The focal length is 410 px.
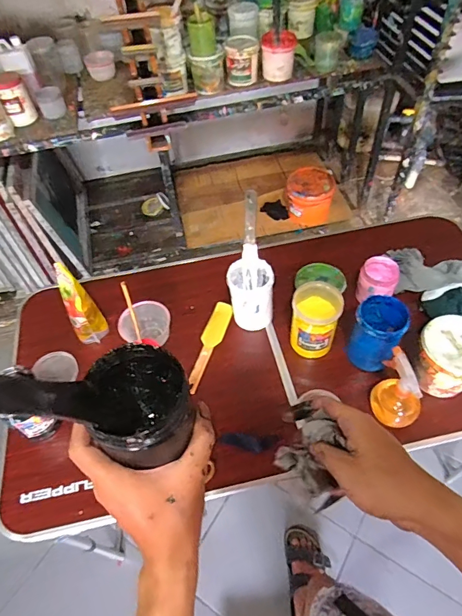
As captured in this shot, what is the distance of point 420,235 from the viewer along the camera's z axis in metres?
1.138

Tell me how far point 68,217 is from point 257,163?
1.069 metres

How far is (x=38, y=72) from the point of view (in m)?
1.453

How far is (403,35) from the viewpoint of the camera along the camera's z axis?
4.605 ft

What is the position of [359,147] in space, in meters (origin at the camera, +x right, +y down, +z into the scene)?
(0.634, -0.796, 2.043)

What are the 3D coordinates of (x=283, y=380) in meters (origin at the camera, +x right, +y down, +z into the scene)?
(0.114, 0.156, 0.889)

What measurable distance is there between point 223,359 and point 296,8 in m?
1.473

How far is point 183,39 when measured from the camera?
146.6 cm

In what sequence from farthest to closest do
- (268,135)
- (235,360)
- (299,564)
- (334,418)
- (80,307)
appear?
(268,135) > (299,564) > (235,360) > (80,307) > (334,418)

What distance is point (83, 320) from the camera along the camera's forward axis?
0.895m

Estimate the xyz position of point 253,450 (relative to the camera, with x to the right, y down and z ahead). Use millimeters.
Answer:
(43, 276, 799)

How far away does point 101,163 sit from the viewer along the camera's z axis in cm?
227.4

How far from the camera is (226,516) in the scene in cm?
134.6

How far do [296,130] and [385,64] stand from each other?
0.853m

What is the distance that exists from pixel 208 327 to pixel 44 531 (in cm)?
52.4

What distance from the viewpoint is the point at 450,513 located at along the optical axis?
12.71 inches

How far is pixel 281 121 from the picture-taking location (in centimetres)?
233.7

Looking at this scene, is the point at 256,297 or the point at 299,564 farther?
the point at 299,564

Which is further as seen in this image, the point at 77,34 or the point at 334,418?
the point at 77,34

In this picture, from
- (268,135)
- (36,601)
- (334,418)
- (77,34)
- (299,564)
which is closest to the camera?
(334,418)

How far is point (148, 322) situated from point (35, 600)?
1132 millimetres

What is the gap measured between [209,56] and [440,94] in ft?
5.133

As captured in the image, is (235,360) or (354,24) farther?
(354,24)
